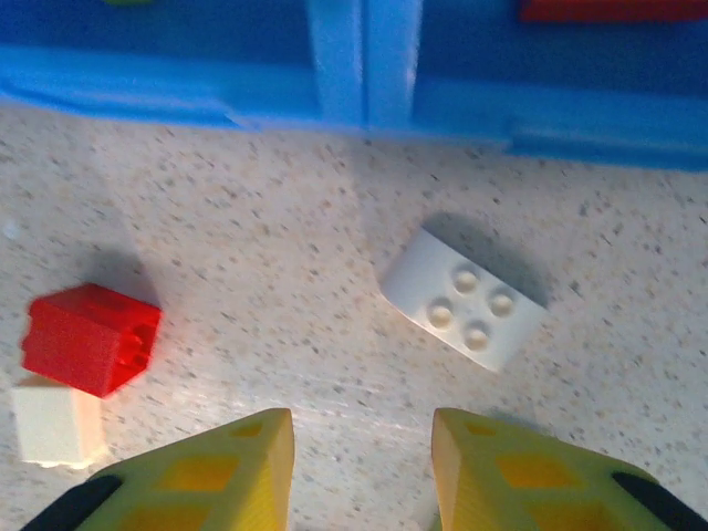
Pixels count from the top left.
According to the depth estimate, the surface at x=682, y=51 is 6.2 inches from the camera.
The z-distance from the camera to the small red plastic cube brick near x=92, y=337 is 6.7 inches.
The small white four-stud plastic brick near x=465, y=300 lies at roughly 6.4 inches from the camera.
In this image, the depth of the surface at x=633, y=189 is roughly 6.7 inches.
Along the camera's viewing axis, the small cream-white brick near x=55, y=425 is 7.8 inches out.
